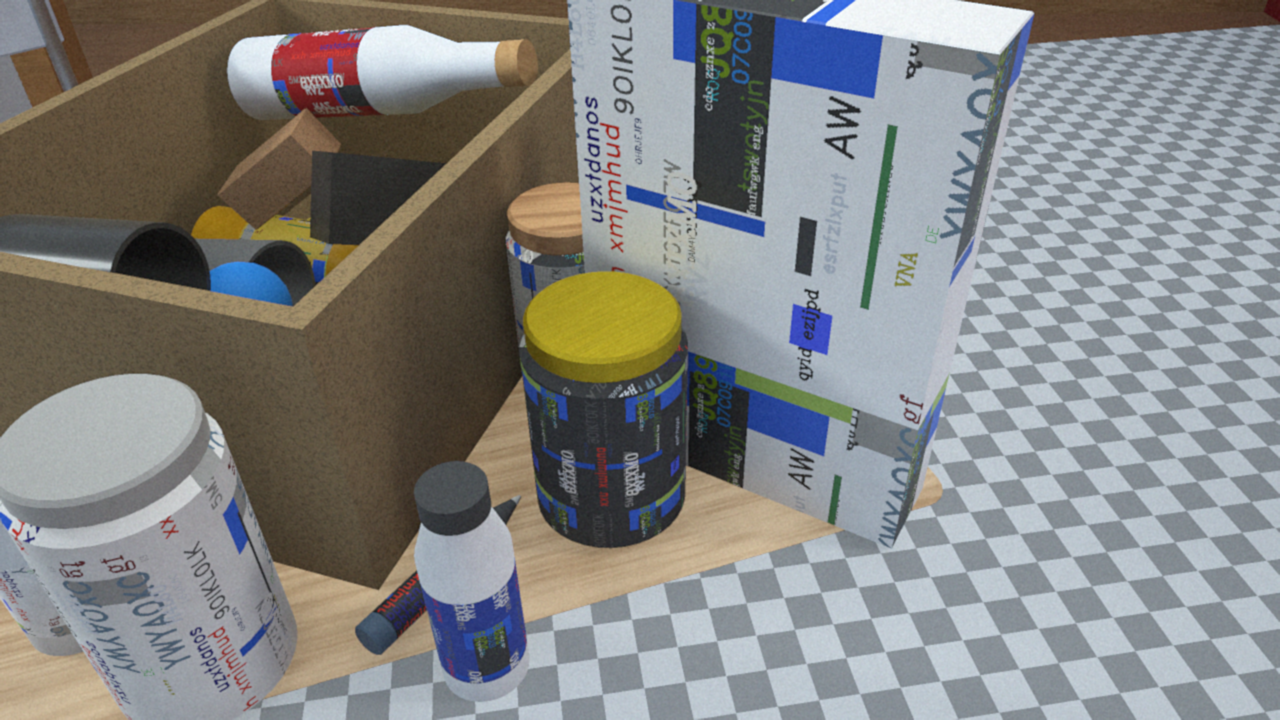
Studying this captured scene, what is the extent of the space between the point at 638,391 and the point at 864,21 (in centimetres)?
18.9

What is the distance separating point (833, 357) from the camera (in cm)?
46.1

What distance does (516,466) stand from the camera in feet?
1.865

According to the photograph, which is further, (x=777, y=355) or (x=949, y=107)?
(x=777, y=355)

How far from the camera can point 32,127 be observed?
573mm

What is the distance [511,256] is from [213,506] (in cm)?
22.7

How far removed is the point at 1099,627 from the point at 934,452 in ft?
0.451

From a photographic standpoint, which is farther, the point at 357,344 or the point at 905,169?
the point at 357,344

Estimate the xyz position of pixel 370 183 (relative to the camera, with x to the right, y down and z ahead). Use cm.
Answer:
(-17.5, -11.5, 61.1)

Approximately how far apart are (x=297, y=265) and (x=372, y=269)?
0.814 ft

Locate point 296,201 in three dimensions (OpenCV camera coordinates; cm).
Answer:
(-30.2, -13.9, 82.8)

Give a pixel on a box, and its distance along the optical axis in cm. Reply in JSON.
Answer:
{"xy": [277, 170], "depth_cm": 65.4}

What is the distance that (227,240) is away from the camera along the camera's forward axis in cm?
62.4

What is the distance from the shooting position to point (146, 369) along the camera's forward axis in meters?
0.444

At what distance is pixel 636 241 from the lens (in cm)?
48.9

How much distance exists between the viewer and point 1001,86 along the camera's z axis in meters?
0.367

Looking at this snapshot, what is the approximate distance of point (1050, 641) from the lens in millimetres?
465

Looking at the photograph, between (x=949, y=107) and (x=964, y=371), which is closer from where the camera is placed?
(x=949, y=107)
